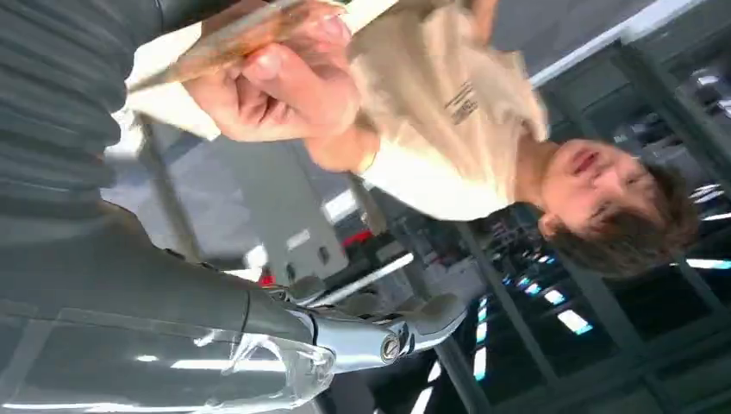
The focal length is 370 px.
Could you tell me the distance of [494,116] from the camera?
2.139 feet

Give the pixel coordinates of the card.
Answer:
[226,35]
